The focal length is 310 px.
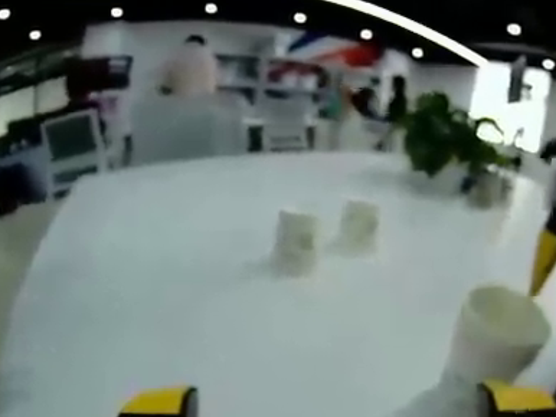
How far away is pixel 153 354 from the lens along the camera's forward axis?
0.261m

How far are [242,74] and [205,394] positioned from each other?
17.329 ft

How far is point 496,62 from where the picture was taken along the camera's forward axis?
13.574ft

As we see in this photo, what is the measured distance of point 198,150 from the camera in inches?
46.78

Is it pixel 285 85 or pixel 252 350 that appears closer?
pixel 252 350

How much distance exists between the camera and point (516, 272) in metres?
0.410

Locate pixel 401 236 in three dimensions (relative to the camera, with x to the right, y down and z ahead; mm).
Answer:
(227, 49, 535)

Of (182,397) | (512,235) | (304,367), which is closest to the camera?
(182,397)

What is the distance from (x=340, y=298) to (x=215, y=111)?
3.385ft

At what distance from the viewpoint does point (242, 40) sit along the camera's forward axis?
4.715m

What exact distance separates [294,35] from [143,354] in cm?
576.3

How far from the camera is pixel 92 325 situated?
0.291 meters

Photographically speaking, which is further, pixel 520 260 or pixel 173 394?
pixel 520 260

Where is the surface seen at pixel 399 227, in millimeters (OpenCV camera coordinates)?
(240, 35, 576)

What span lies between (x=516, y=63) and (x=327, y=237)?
2.261 meters

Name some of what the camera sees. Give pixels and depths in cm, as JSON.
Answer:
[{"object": "white desk", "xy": [198, 294], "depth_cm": 35.7}]

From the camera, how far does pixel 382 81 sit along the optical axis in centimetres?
570.7

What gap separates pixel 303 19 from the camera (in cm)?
489.1
